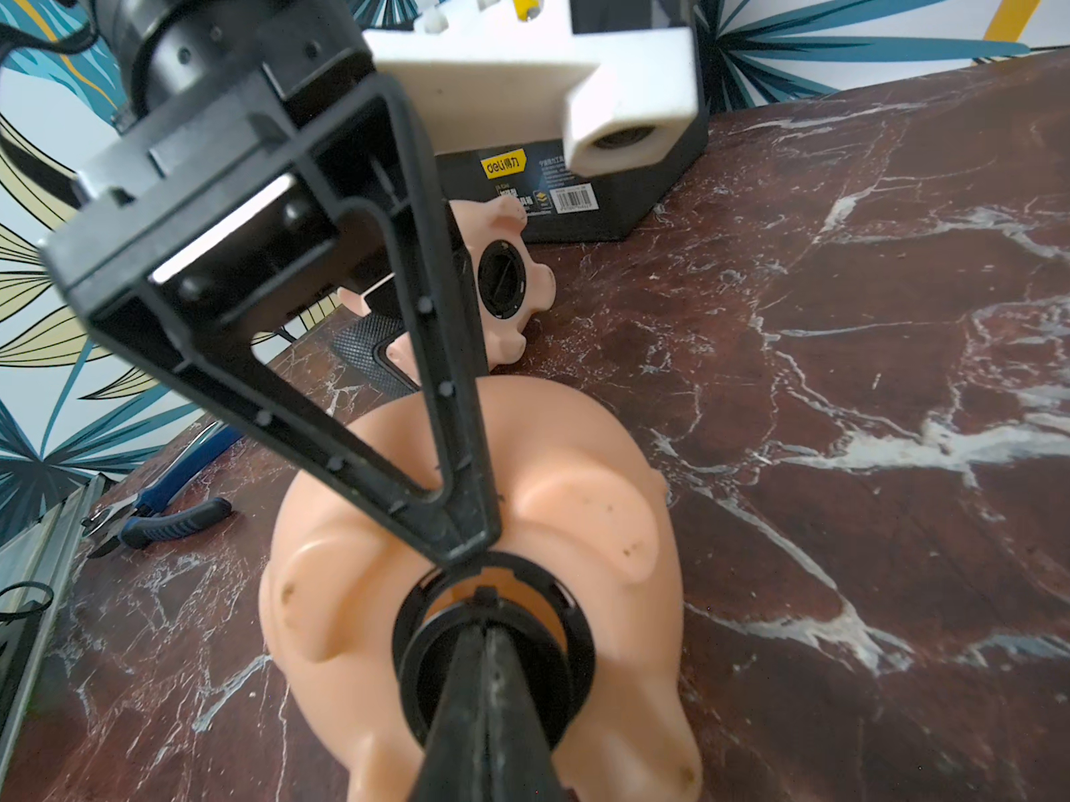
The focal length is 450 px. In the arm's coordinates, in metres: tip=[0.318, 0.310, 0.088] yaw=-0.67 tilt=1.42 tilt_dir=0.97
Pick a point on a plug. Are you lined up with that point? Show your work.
Plug: pixel (429, 669)
Where the gripper would land, going straight down: (484, 652)
Gap right in the picture ≈ -0.005 m
Gap up in the picture ≈ -0.008 m
Picture right, in the arm's axes = (cos(yaw), sin(yaw)) = (cos(-0.67), sin(-0.67)) = (0.784, -0.621)
Picture up, in the arm's axes = (-sin(yaw), cos(yaw)) = (0.621, 0.784)
Move = gap right × picture right + gap up × picture up = -0.005 × (0.784, -0.621) + (-0.008) × (0.621, 0.784) = (-0.009, -0.003) m
New position = tip + move = (0.318, 0.310) + (-0.009, -0.003) = (0.309, 0.307) m
Length of the move = √((-0.009)² + (-0.003)²) = 0.009 m
Lined up (within 0.02 m)? 0.009 < 0.02, so yes
